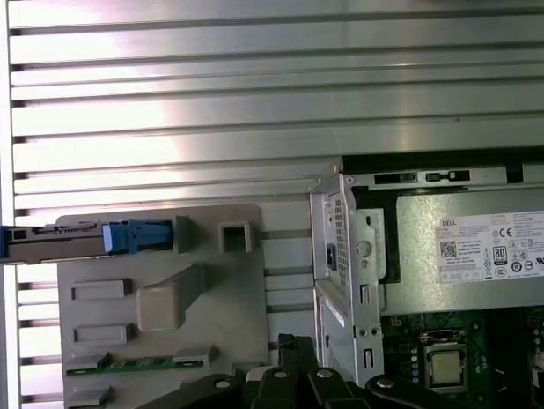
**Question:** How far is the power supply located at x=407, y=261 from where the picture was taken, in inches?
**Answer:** 8.7 in

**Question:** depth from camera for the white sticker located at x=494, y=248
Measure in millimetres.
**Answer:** 221 mm

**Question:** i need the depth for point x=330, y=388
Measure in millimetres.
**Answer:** 104 mm

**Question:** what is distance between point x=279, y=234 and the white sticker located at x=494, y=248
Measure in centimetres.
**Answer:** 20.8 cm

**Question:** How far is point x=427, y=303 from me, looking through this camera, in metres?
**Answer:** 0.219 m

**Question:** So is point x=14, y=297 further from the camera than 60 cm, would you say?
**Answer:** nope

